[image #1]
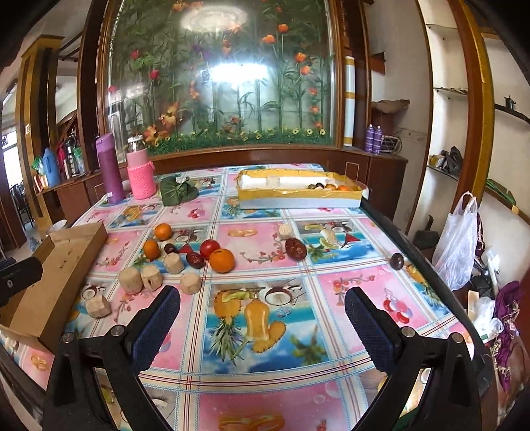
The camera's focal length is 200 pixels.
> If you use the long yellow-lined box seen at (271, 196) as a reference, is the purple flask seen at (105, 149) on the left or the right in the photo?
Left.
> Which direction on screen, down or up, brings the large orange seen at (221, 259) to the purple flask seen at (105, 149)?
Up.
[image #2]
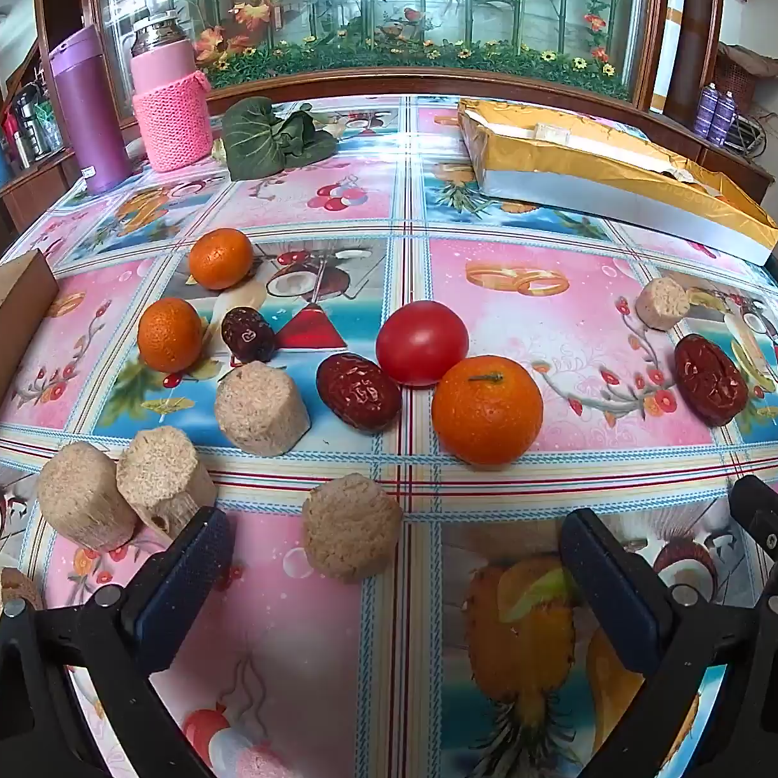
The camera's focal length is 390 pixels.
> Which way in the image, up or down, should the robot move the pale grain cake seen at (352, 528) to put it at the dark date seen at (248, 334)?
Up.
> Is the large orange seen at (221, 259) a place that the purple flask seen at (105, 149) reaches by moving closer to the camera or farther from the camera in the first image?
Closer.
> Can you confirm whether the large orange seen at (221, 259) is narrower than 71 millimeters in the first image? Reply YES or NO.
YES.
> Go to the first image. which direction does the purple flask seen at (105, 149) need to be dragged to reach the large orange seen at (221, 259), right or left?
Right.
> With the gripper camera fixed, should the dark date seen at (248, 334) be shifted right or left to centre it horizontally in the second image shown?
Right.
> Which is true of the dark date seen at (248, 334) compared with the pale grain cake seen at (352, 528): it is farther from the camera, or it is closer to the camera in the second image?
Farther.
